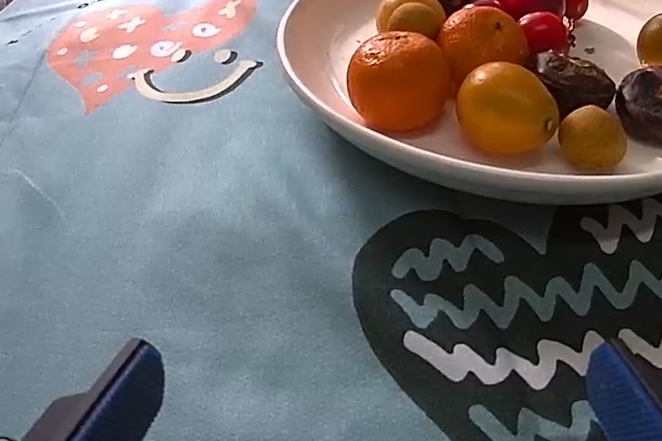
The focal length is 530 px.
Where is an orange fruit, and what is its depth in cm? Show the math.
Location: (399, 73)
Edge pixels: (346, 87), (450, 75)
Span in the image = √((450 - 346)² + (87 - 75)²) = 105 px
Real span ≈ 4.4 cm
Distance from the camera = focal length × real span / span in the image = 530 × 4.4 / 105 = 22.2 cm
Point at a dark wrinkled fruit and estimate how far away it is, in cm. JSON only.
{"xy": [658, 101], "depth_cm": 21.2}
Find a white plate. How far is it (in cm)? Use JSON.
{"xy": [327, 23], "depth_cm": 29.5}
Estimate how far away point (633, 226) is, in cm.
19.5
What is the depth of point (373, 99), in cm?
22.1
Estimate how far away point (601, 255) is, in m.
0.189
